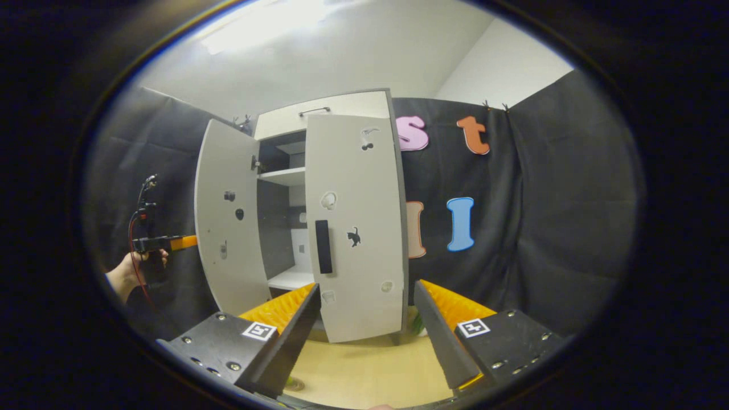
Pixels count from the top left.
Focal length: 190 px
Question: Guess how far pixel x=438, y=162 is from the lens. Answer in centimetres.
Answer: About 86.2 cm.

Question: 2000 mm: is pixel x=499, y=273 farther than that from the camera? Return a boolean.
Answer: False

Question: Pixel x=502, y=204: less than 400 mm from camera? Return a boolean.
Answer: False

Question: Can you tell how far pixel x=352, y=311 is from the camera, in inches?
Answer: About 19.1 in.

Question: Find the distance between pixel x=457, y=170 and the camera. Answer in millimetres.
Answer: About 856 mm.

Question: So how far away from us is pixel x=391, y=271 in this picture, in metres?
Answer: About 0.503 m.

